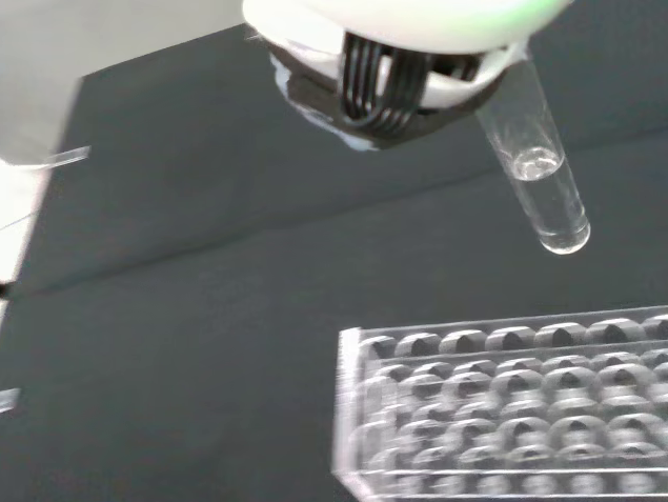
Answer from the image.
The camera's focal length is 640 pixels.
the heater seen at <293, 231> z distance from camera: Not in the image
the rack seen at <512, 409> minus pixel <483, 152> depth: -14.0 cm
